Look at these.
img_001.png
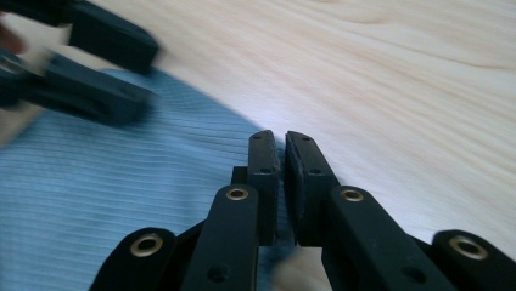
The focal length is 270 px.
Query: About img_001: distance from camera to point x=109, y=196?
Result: 4 inches
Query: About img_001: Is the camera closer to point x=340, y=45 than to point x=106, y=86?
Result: no
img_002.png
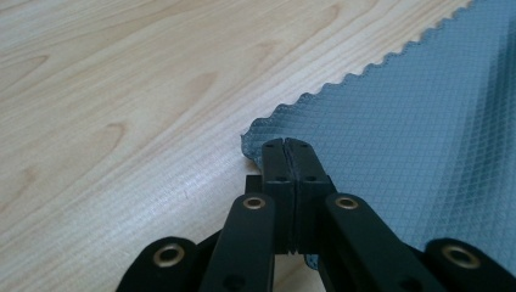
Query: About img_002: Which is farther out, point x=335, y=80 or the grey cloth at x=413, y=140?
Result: point x=335, y=80
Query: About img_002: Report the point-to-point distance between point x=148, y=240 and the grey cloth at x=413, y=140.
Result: 4 inches
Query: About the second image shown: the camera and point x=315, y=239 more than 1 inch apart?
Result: yes
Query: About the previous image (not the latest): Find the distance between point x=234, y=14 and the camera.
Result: 7 inches
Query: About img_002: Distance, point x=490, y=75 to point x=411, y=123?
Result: 2 inches
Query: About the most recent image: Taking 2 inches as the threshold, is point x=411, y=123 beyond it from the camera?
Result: yes
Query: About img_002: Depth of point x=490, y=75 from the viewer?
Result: 5 inches
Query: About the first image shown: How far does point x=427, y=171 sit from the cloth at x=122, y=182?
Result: 5 inches
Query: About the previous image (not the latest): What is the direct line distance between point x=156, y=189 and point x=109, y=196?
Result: 1 inch
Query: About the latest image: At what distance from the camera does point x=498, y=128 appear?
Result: 4 inches
